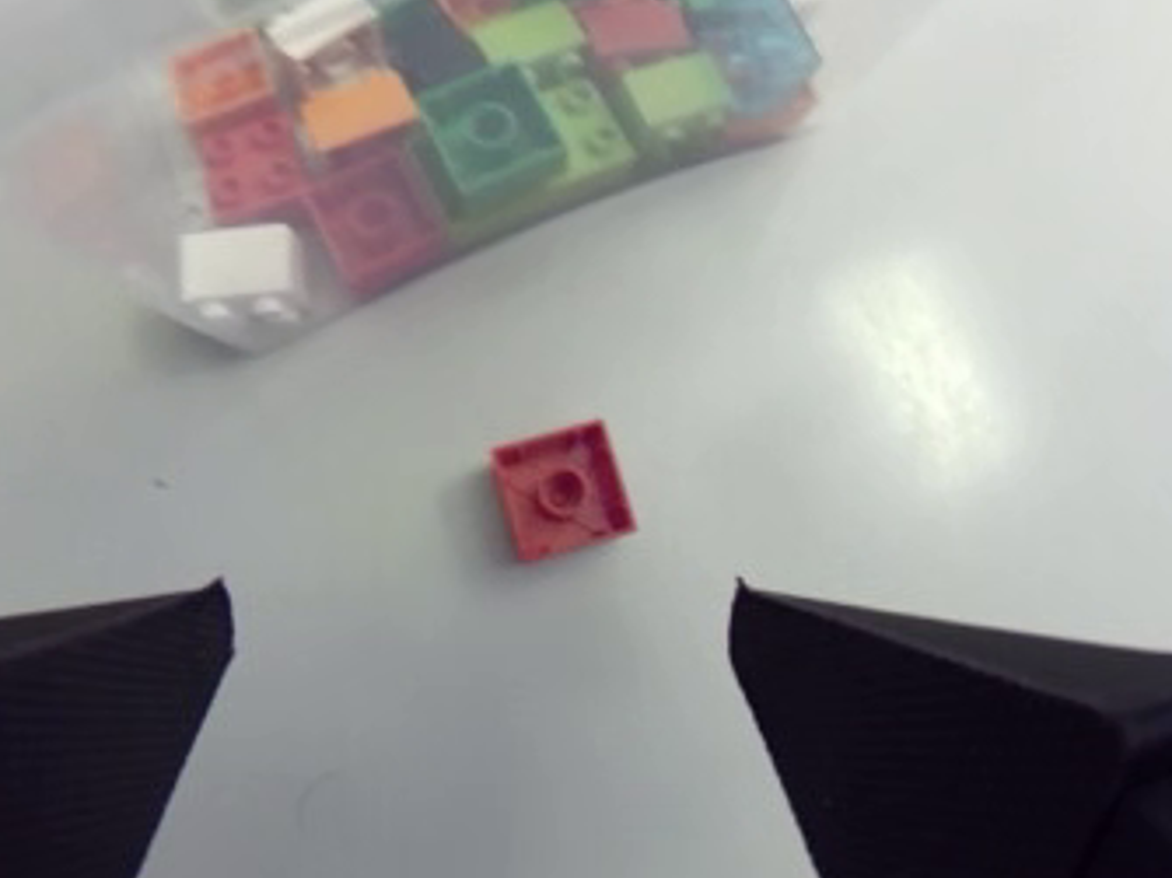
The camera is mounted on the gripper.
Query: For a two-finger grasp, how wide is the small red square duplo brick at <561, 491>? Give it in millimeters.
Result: 32 millimeters
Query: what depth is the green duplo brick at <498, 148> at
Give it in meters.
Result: 0.176 meters
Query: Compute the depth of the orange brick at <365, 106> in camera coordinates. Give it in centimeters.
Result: 13.3 centimeters
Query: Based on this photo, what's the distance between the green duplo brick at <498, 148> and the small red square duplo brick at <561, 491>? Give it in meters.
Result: 0.094 meters
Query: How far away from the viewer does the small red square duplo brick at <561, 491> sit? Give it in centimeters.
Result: 21.6 centimeters
